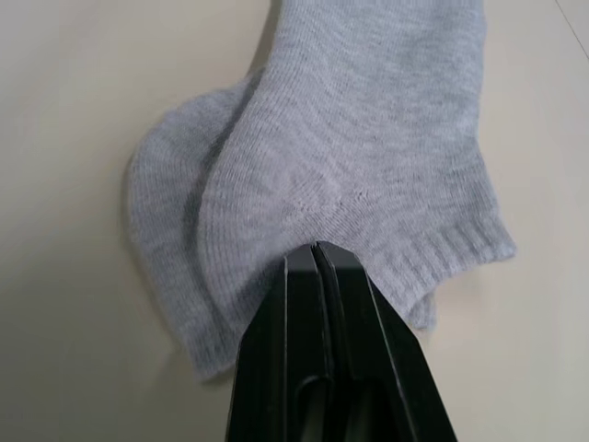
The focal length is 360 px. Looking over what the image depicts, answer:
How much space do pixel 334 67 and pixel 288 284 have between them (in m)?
0.07

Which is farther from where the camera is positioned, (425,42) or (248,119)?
(425,42)

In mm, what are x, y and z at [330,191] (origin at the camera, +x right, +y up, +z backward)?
(10, 8, -102)

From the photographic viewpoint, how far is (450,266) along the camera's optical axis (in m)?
0.11

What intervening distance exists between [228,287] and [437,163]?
76mm

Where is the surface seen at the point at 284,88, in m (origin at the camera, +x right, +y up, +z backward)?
(-0.003, 0.036, -0.099)

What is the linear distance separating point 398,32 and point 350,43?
23 millimetres

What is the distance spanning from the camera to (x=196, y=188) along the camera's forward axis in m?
0.09

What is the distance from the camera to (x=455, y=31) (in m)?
0.13

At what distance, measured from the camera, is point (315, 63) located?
107 millimetres

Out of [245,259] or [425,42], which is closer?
[245,259]

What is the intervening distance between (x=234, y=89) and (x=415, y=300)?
80mm

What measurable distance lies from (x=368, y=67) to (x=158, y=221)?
8.3cm

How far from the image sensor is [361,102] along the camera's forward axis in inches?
4.45

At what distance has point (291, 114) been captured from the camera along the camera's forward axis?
0.10 metres

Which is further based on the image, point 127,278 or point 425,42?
point 425,42

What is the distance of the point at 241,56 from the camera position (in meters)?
0.12

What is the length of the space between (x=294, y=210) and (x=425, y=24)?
0.300 ft

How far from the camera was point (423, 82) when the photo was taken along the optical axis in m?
0.12

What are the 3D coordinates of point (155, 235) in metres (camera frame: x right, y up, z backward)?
(-0.033, -0.004, -0.086)

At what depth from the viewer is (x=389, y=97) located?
117 millimetres
